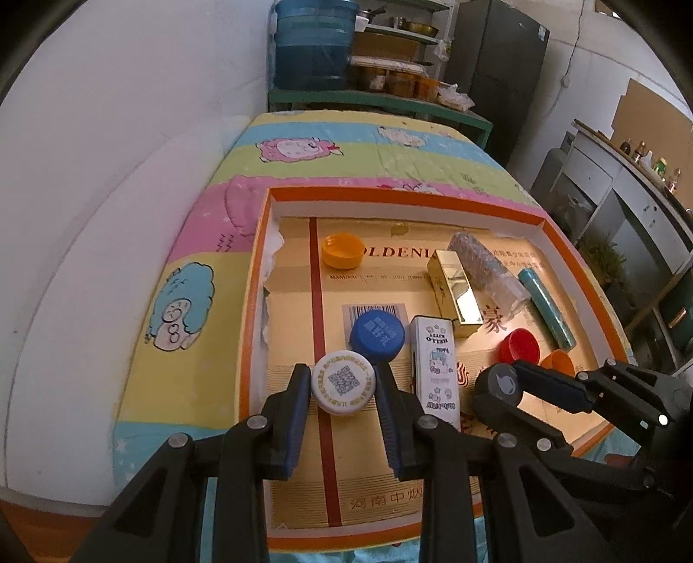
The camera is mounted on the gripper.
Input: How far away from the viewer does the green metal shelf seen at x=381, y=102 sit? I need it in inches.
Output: The depth is 27 inches.
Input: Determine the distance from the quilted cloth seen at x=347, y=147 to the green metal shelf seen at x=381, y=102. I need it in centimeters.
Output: Best guess: 56 centimeters.
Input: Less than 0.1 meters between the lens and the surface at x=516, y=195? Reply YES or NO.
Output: NO
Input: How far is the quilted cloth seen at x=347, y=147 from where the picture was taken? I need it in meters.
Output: About 0.34 meters.
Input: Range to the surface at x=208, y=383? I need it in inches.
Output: The surface at x=208, y=383 sits about 5 inches away.
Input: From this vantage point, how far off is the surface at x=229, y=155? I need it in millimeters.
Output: 316 millimeters, roughly.
